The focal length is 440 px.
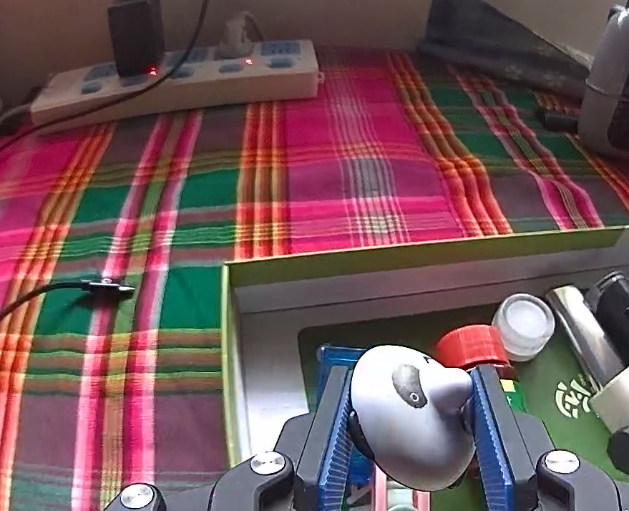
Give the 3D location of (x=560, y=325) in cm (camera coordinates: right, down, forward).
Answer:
(12.1, 3.6, 19.3)

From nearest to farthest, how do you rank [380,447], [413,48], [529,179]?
1. [380,447]
2. [529,179]
3. [413,48]

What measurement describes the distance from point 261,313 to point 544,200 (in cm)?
19.9

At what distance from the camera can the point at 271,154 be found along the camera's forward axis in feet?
0.96

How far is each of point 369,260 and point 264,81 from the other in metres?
0.21

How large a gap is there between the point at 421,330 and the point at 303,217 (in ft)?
0.31

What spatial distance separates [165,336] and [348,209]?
12.4 cm

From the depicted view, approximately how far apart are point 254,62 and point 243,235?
0.592 feet

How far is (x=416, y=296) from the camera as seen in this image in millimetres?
207

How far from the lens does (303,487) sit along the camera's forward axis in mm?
75

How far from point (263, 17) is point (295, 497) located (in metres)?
0.43

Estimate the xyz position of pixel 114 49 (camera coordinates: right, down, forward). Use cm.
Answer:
(-17.5, -16.8, 31.3)

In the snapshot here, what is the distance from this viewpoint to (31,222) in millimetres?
253

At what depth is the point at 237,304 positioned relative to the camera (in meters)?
0.19

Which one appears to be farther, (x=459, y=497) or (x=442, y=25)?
(x=442, y=25)

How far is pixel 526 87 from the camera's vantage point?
391mm

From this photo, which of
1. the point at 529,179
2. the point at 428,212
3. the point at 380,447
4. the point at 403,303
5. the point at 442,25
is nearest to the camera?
the point at 380,447

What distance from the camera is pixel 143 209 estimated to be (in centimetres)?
25.8

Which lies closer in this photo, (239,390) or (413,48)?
(239,390)

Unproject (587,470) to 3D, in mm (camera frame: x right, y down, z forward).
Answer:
(50, 42, 65)

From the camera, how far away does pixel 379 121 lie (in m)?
0.33

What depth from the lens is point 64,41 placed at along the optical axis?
1.241ft

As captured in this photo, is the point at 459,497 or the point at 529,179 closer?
the point at 459,497
